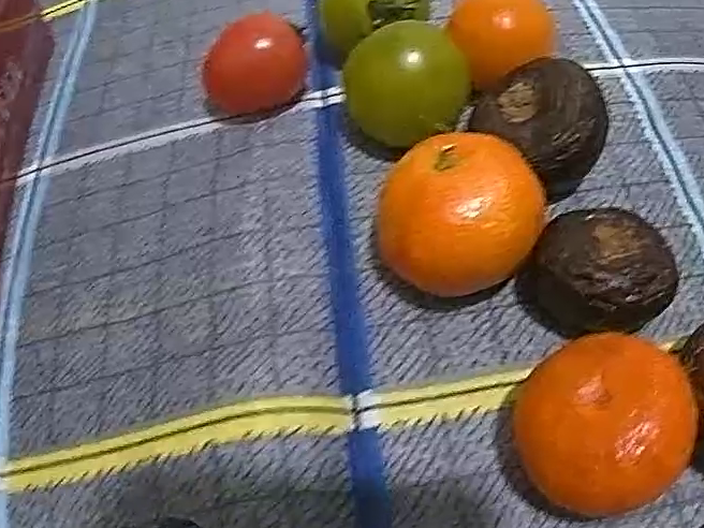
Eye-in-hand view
1. Is the tangerine at [606, 414] more or less of a hazard to an arm working on the left side of the view than to one on the right?
Less.
2. Which way would a fan aimed from the tangerine at [606, 414] at the red tomato at [255, 66] push the air, left or right as seen by the camera?
Left.
3. Does reaching the red tomato at [255, 66] with the camera take a longer move than reaching the tangerine at [606, 414]?
Yes.
